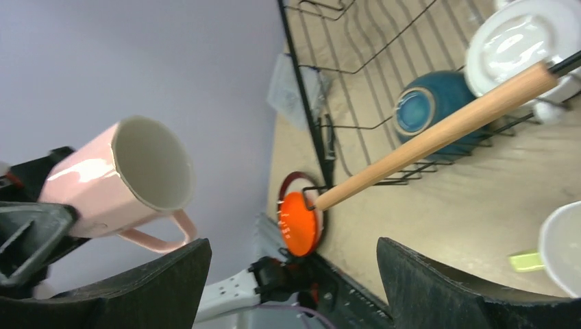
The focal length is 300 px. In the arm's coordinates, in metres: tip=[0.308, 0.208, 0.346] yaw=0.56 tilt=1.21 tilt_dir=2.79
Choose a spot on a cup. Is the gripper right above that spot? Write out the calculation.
Cup: pixel (555, 257)
Spot straight below the gripper: (548, 215)
Gap right in the picture ≈ 0.035 m
Gap up in the picture ≈ -0.028 m
Picture right, in the arm's axes = (cos(yaw), sin(yaw)) = (cos(0.56), sin(0.56)) = (0.847, 0.531)
Picture up, in the arm's axes = (-sin(yaw), cos(yaw)) = (-0.531, 0.847)
Move = gap right × picture right + gap up × picture up = 0.035 × (0.847, 0.531) + (-0.028) × (-0.531, 0.847) = (0.045, -0.005) m
New position = tip + move = (0.308, 0.208) + (0.045, -0.005) = (0.353, 0.203) m
Distance to move = √(0.045² + (-0.005)²) = 0.045 m
Lined up (within 0.02 m)? 0.045 ≥ 0.02, so no
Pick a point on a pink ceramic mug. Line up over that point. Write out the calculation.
Pink ceramic mug: pixel (124, 179)
Spot straight below the gripper: (548, 215)
Gap right in the picture ≈ -0.109 m
Gap up in the picture ≈ 0.034 m
Picture right, in the arm's axes = (cos(yaw), sin(yaw)) = (cos(0.56), sin(0.56)) = (0.847, 0.531)
Picture up, in the arm's axes = (-sin(yaw), cos(yaw)) = (-0.531, 0.847)
Move = gap right × picture right + gap up × picture up = -0.109 × (0.847, 0.531) + 0.034 × (-0.531, 0.847) = (-0.110, -0.029) m
New position = tip + move = (0.308, 0.208) + (-0.110, -0.029) = (0.198, 0.179) m
Distance to move = √((-0.110)² + (-0.029)²) = 0.114 m
Lined up before moving (within 0.02 m)? 0.114 ≥ 0.02, so no
